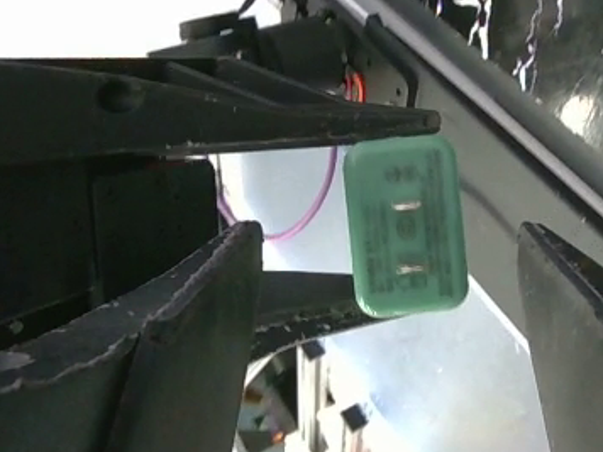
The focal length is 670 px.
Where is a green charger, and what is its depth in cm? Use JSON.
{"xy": [402, 193], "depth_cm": 15.2}
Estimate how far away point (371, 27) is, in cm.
48.8
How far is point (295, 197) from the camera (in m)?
0.752
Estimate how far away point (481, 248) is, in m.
0.450
